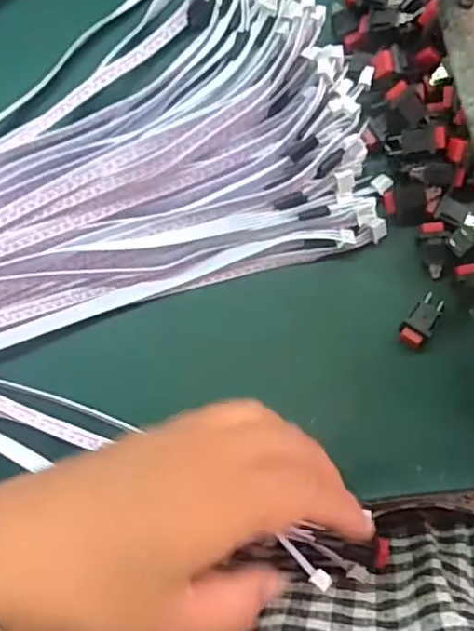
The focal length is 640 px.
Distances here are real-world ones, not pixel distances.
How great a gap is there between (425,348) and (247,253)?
0.312ft

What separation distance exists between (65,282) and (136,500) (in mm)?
137

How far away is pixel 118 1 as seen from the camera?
1.112 ft

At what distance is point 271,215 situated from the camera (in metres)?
0.29

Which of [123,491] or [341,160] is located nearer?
[123,491]

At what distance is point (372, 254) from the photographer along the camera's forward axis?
0.30m

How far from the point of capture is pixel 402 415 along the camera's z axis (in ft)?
0.96

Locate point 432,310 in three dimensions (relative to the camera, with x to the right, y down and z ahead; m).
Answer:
(0.089, -0.002, 0.287)

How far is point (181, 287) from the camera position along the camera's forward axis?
314 millimetres

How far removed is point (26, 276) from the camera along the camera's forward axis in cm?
30.9

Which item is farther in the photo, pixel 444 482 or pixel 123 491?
pixel 444 482

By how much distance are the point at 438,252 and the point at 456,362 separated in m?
0.05

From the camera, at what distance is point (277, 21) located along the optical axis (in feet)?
0.97

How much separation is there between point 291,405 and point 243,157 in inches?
4.64

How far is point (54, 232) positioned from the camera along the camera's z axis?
11.87 inches

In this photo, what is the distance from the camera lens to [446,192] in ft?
0.95

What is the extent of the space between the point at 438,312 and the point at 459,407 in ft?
0.15

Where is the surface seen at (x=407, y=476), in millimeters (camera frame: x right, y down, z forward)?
(78, 74, 288)

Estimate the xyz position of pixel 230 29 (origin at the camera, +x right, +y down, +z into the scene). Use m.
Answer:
(-0.003, -0.139, 0.312)

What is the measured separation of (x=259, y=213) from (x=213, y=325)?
0.195 ft
